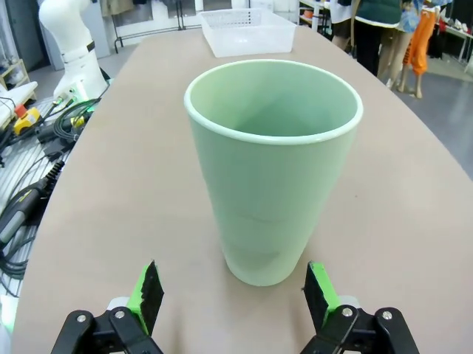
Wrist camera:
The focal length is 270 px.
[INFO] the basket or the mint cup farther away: the basket
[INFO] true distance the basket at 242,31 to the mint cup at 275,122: 460 mm
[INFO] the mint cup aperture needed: 74 mm
